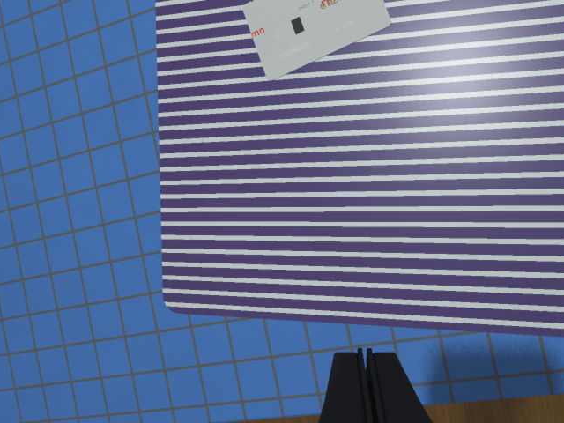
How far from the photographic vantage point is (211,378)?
1.179 feet

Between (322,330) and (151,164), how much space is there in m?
0.167

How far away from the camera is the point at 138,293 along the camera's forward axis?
1.238 feet

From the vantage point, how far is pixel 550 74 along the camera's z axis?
278mm

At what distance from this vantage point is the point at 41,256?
1.332ft

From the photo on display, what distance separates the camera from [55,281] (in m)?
0.402

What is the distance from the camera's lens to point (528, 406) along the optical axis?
3.266 ft

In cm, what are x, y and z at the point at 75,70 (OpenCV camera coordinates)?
(-15.2, -10.4, 38.9)

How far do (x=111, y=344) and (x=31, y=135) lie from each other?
17.0 centimetres

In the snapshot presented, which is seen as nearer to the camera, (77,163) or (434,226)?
(434,226)

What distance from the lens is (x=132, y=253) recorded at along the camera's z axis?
37.8 centimetres

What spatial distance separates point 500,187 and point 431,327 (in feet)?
0.305

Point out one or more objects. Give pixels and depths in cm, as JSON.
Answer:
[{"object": "card", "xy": [308, 29], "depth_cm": 32.4}]

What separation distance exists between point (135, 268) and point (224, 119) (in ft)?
0.414

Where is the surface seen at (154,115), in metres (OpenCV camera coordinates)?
(-0.089, -0.067, 0.367)

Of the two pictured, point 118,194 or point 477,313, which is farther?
point 118,194

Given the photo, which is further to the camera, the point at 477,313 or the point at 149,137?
the point at 149,137

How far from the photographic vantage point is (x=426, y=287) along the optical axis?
1.003 ft
